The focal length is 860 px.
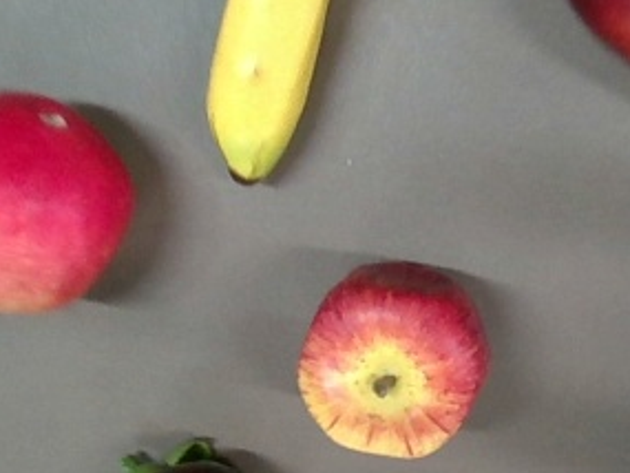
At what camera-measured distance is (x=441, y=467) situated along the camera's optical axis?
13.98 inches

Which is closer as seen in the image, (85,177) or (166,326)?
(85,177)

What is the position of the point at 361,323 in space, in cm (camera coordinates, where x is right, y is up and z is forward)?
(1.6, -3.0, 28.9)

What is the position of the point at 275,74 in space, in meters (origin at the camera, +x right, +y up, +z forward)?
(-0.013, 0.056, 0.310)

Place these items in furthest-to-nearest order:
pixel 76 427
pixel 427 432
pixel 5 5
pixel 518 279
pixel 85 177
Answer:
pixel 76 427
pixel 5 5
pixel 518 279
pixel 85 177
pixel 427 432

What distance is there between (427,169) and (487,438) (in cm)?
11.5

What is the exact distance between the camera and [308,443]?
1.202 feet

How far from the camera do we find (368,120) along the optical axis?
339mm

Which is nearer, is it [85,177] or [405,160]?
[85,177]

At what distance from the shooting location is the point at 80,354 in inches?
15.02

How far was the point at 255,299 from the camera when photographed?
360 millimetres

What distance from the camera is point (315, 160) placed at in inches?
13.61

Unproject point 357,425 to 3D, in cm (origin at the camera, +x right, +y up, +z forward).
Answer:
(1.5, -6.5, 29.2)

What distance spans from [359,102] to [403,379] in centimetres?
11.2

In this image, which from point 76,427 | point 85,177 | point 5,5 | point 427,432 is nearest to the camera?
point 427,432

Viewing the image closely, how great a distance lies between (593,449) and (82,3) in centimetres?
27.1

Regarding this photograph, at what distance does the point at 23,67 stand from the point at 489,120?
0.19m

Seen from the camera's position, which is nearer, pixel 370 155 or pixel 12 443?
pixel 370 155

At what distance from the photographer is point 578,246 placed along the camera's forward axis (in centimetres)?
32.8

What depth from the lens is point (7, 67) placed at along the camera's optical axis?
14.41 inches

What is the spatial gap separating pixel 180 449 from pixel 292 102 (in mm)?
154

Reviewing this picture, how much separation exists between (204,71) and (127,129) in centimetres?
4.0

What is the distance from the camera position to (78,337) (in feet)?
1.25
